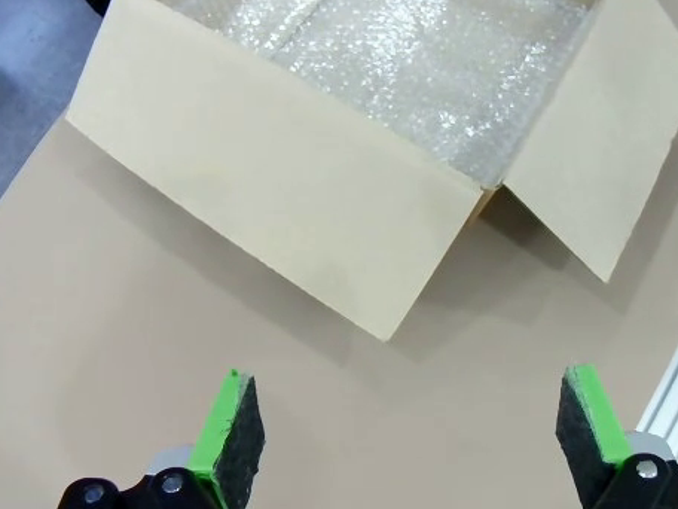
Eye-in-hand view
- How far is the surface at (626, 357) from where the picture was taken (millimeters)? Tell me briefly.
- 397 mm or so.
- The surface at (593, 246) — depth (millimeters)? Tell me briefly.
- Maybe 350 mm.
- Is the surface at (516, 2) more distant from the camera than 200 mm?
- yes
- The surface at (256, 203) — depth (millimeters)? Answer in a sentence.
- It's about 374 mm away.
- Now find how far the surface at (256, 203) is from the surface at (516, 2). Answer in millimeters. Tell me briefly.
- Looks like 312 mm.
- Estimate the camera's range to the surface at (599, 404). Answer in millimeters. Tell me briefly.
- 112 mm.
